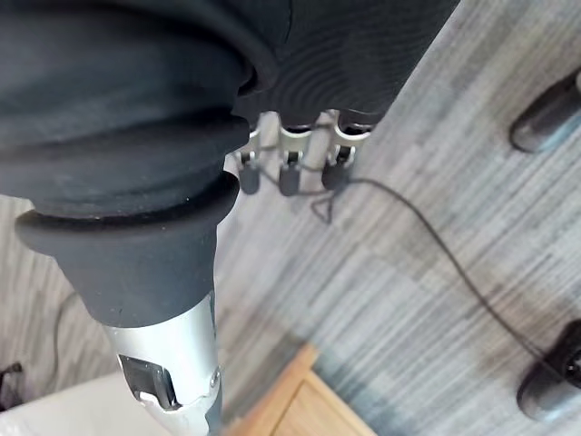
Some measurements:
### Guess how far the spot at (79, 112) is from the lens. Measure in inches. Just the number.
1.6

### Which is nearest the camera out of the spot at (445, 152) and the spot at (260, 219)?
spot at (445, 152)

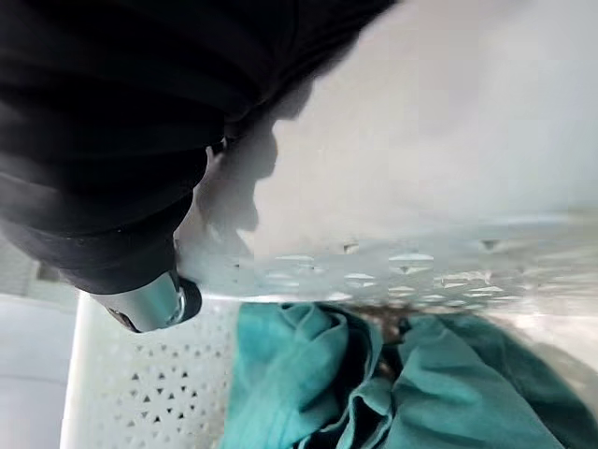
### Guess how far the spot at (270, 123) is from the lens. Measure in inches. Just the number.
2.5

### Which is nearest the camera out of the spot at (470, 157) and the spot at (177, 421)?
spot at (470, 157)

